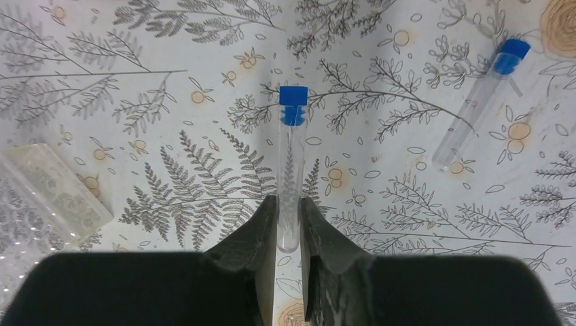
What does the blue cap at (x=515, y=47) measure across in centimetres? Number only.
1.3
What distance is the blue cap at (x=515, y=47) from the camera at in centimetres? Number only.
16.8
